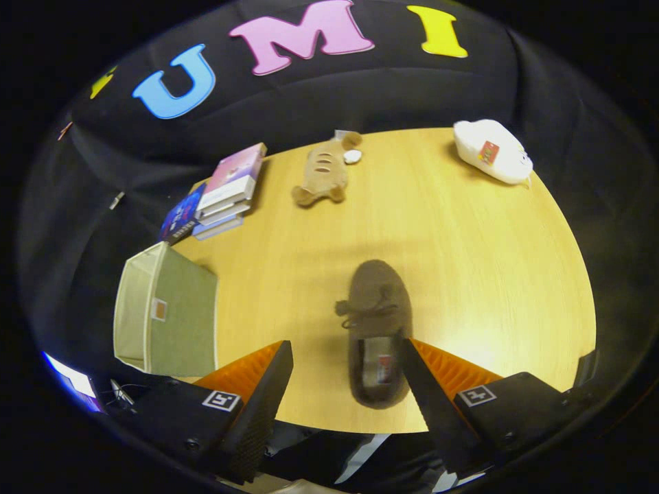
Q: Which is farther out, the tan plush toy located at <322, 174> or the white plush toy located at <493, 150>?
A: The tan plush toy
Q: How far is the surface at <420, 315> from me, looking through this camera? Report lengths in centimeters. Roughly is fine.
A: 30 centimeters
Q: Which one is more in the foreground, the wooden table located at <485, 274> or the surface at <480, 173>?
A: The wooden table located at <485, 274>
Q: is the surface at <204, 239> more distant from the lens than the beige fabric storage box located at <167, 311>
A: Yes
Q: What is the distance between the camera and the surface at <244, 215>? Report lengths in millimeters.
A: 584 millimeters
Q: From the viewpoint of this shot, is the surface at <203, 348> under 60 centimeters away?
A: Yes
